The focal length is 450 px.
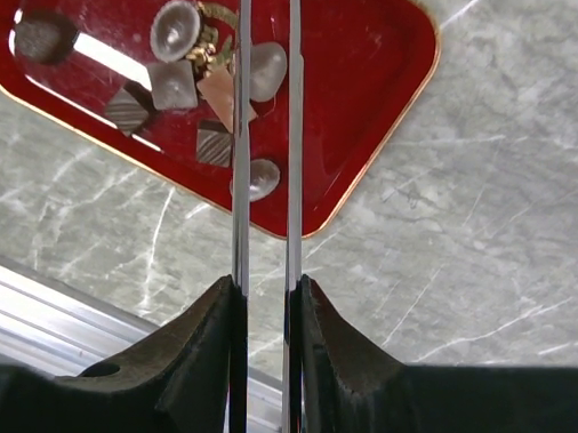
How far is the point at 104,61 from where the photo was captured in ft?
0.923

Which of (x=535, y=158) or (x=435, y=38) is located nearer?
(x=435, y=38)

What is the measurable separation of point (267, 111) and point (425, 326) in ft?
0.702

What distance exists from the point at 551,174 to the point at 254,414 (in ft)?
1.047

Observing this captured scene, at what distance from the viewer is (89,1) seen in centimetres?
26.8

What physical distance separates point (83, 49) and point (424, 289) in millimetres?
292

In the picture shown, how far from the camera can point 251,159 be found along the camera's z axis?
0.304 m

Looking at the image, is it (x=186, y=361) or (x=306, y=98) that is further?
(x=306, y=98)

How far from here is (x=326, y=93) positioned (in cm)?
28.8

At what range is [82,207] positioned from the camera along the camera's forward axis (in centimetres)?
32.8

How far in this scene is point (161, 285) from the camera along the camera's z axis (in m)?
0.355

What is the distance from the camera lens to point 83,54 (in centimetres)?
28.0

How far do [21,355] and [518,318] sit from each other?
425 millimetres

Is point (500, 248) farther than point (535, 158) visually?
Yes

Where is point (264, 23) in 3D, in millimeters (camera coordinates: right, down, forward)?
(-15, -115, 271)

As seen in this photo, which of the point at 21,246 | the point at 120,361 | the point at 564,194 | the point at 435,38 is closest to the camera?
the point at 120,361

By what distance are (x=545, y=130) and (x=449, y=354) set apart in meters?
0.194

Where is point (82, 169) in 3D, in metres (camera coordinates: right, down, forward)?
(-0.146, -0.033, 0.315)

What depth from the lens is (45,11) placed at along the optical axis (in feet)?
0.878

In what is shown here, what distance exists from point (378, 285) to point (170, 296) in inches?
6.53

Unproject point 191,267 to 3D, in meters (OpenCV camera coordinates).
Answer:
(-0.076, 0.040, 0.347)

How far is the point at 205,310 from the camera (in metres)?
0.111

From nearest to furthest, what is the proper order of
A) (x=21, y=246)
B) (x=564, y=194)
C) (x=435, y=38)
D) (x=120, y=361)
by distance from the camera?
(x=120, y=361) < (x=435, y=38) < (x=564, y=194) < (x=21, y=246)
